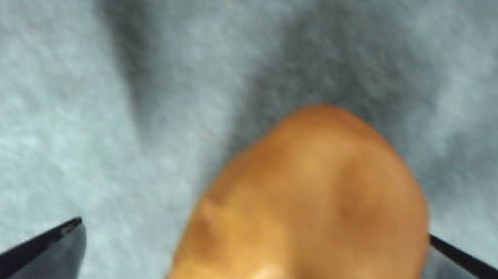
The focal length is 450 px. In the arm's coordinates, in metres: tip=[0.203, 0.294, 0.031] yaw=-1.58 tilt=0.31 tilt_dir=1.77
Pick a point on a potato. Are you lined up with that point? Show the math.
Potato: pixel (298, 250)
Going straight down, the gripper lands at: (250, 230)
Error right in the picture ≈ 0.020 m
Error up in the picture ≈ 0.020 m (as if seen from straight overhead; perspective puts the point's pixel below the landing spot)
Picture right, in the arm's axes = (cos(yaw), sin(yaw)) = (cos(-1.58), sin(-1.58)) = (-0.009, -1.000)
Picture up, in the arm's axes = (-sin(yaw), cos(yaw)) = (1.000, -0.009)
Move = error right · picture right + error up · picture up = 0.020 · (-0.009, -1.000) + 0.020 · (1.000, -0.009) = (0.020, -0.020) m
New position = tip + move = (0.203, 0.294) + (0.020, -0.020) = (0.223, 0.274) m
Distance to move = √(0.020² + (-0.020)²) = 0.028 m
Lined up (within 0.02 m)? 0.028 ≥ 0.02, so no
